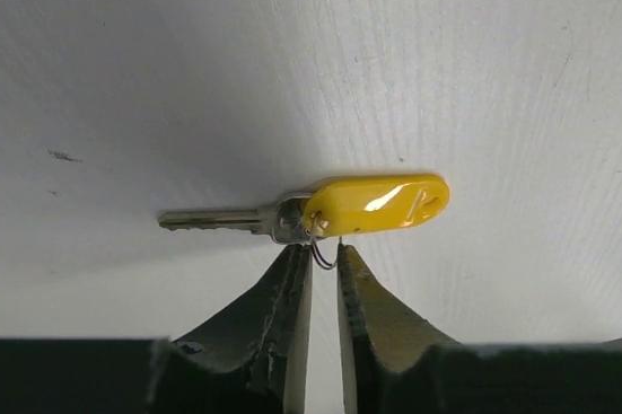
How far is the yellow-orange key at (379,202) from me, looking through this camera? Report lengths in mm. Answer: 153mm
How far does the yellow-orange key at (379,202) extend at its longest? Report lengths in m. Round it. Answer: 0.05m
